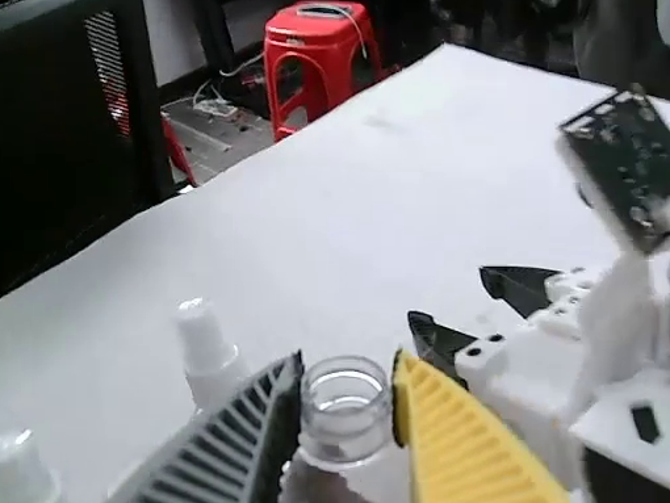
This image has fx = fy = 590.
Camera distance of the surface at (x=55, y=187)? (in cm)

58.0 centimetres

I need to know which of the surface at (x=239, y=494) and the surface at (x=562, y=457) is farther from the camera.

the surface at (x=562, y=457)

quick q: the surface at (x=57, y=233) farther from cam than the surface at (x=241, y=237)? Answer yes or no.

yes

Say the depth of the surface at (x=275, y=334). (in cm)

40.1 centimetres

Does the surface at (x=164, y=365) lie beyond 18 centimetres of the camera? Answer yes or no.

yes

Between the surface at (x=562, y=457) and the surface at (x=55, y=187), what's the distance? (in cm)

54.6 centimetres

How far is the surface at (x=239, y=494) from the surface at (x=57, y=233)? (in cm)

58.4 centimetres

